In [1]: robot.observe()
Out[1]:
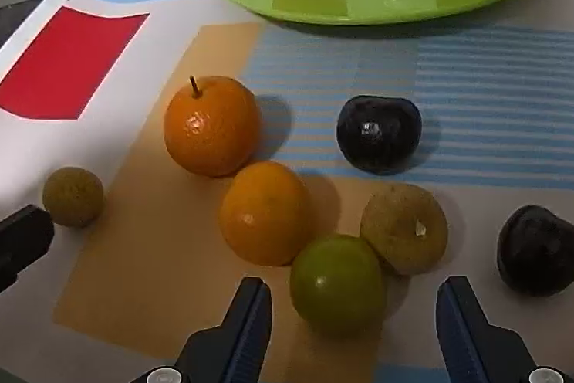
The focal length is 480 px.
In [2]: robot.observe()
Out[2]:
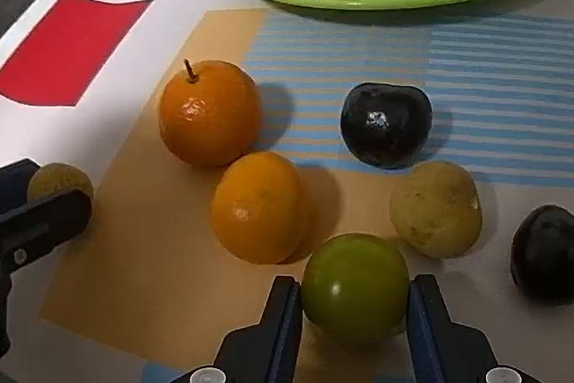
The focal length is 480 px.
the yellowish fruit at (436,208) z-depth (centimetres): 12.8
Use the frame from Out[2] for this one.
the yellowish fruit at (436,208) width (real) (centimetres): 2.6
